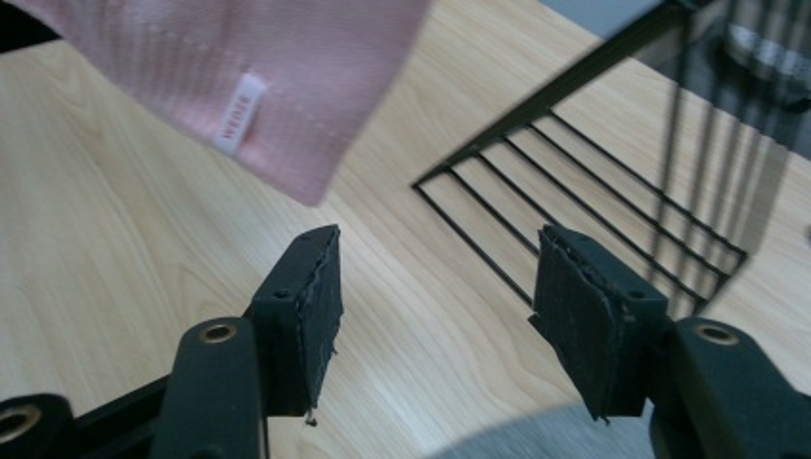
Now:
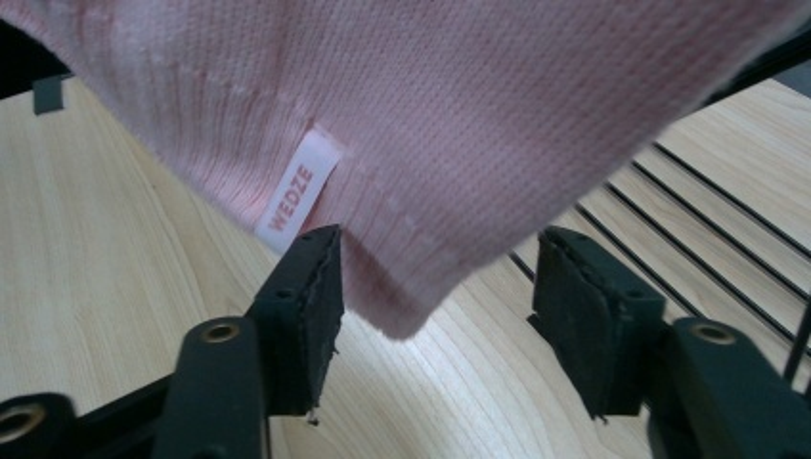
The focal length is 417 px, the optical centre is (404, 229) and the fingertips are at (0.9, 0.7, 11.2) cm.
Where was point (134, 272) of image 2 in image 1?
[81, 243]
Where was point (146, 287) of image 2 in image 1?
[95, 257]
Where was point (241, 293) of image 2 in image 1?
[194, 258]
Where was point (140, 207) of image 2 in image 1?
[83, 182]
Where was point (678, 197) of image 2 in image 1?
[583, 166]
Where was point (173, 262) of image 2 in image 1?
[122, 233]
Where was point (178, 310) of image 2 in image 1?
[131, 277]
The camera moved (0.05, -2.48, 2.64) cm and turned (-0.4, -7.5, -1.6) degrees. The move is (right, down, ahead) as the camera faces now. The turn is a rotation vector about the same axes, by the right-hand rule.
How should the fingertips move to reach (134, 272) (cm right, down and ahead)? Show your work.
Same point in image 1: (81, 243)
Lens distortion: small
Without the rotation = (81, 243) rotated by (0.4, 7.5, 1.6) degrees = (161, 231)
Parallax in y = 231 - 272 = -41 px
Pixels from centre = 231 - 229 = 2 px
Depth = (focal length × move down - pixels from centre × move ahead) / parallax = (417 × (-2.48) - 2 × 2.64) / (-41) = (-1034.16 - 5.28) / (-41) = -1039.44 / (-41) = 25.4 cm
Right of the camera ≈ -16.6 cm
Down from the camera ≈ 2.7 cm
Offset = (right, down, depth) - fingertips = (-16.6, 2.7, 25.4) - (0.9, 0.7, 11.2) = (-17.5, 2.0, 14.2) cm
Is that point where the fingertips would close? no
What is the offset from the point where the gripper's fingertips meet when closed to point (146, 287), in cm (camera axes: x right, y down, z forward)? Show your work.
Same point in image 1: (95, 257)
Lens distortion: small
Without the rotation = (95, 257) rotated by (0.4, 7.5, 1.6) degrees = (172, 245)
Parallax in y = 245 - 287 = -42 px
Pixels from centre = 245 - 229 = 16 px
Depth = (focal length × move down - pixels from centre × move ahead) / parallax = (417 × (-2.48) - 16 × 2.64) / (-42) = (-1034.16 - 42.24) / (-42) = -1076.4 / (-42) = 25.6 cm
Right of the camera = (x - centre x) × depth / focal length = (146 - 404) × 25.6 / 417 = -15.8 cm
Down from the camera = (y - centre y) × depth / focal length = (287 - 229) × 25.6 / 417 = 3.6 cm
Offset = (right, down, depth) - fingertips = (-15.8, 3.6, 25.6) - (0.9, 0.7, 11.2) = (-16.7, 2.9, 14.4) cm
Is that point where the fingertips would close? no
